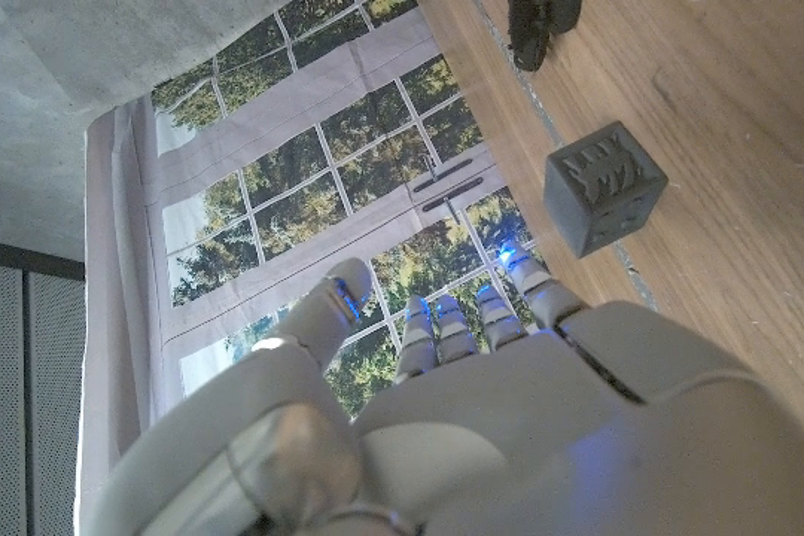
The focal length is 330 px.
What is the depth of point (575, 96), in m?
0.264
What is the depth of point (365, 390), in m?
0.551
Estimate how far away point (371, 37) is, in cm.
75.6
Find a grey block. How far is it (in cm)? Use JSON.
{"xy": [603, 185], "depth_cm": 21.0}
